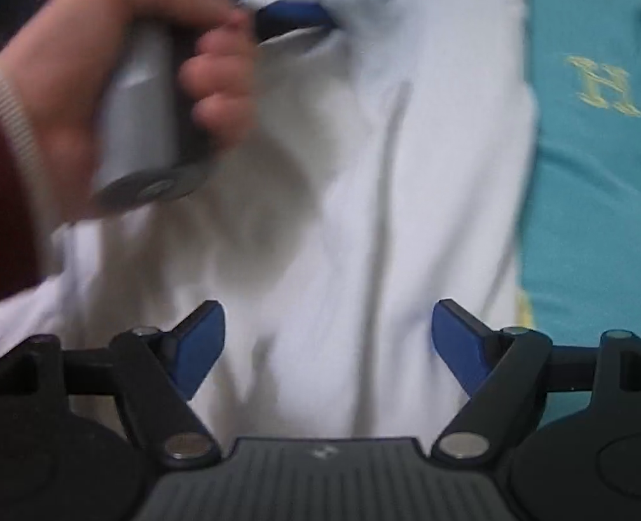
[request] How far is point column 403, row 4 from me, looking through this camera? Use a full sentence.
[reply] Relative to the camera, point column 403, row 4 sits at a depth of 27.7 centimeters.
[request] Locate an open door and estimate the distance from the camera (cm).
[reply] I can't see the open door here.
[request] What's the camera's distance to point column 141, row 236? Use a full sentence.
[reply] Seen from the camera, point column 141, row 236 lies at a depth of 22.7 centimeters.
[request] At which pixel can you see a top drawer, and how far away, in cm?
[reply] I can't tell, because I don't see any top drawer.
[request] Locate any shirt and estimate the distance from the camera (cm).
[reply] column 415, row 159, 20.8 centimeters
